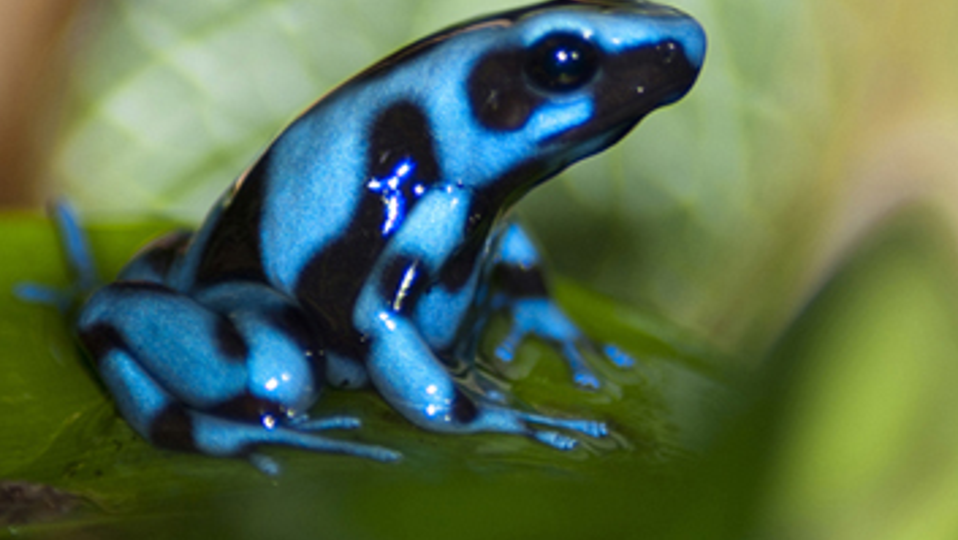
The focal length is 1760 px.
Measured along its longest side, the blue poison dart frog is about 32mm.
